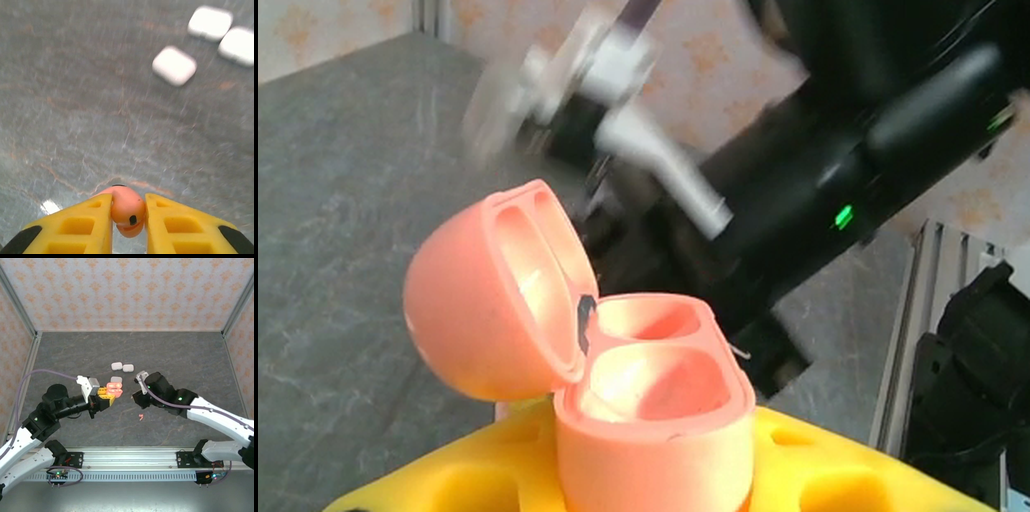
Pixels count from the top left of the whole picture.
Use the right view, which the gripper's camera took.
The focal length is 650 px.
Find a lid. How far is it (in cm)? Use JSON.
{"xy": [484, 301], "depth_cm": 5.8}
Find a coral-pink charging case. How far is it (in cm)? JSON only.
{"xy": [632, 424], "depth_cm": 6.2}
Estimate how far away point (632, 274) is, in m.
0.197
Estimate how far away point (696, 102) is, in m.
0.821
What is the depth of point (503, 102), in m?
0.171
